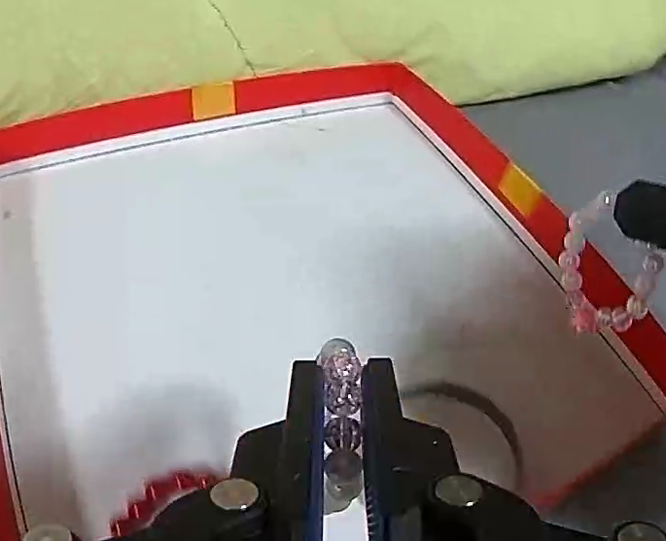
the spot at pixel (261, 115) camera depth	0.341 m
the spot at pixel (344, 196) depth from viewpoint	0.305 m
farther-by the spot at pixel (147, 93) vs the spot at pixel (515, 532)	0.237 m
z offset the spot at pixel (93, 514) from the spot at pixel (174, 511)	0.104 m
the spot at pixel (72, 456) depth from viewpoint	0.196 m
